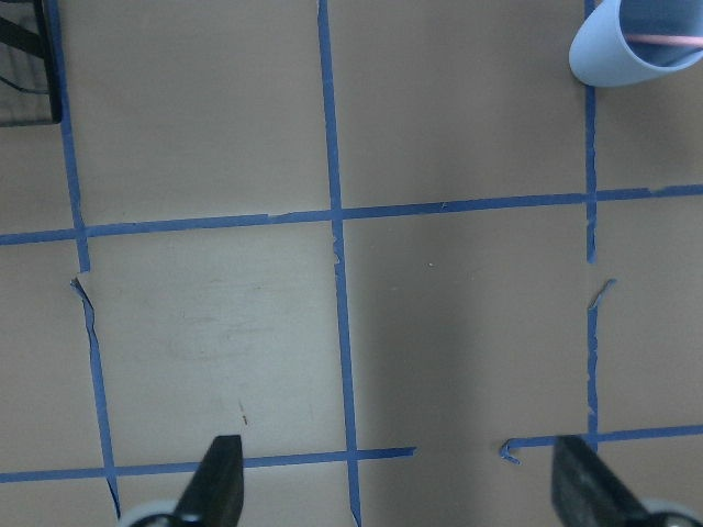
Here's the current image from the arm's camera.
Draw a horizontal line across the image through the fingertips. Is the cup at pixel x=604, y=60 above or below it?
Above.
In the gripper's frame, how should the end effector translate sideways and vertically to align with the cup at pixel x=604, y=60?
Right by 18.2 centimetres and up by 19.0 centimetres.
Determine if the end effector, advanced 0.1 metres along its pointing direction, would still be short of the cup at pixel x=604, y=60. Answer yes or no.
Yes.
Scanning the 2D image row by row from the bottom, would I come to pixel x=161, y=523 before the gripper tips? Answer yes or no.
Yes.
